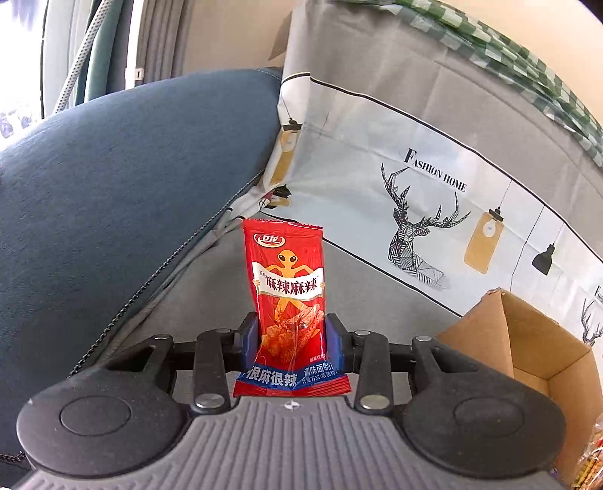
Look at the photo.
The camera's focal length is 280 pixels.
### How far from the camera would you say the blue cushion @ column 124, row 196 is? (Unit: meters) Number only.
0.180

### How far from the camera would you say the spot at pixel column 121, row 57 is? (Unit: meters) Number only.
0.445

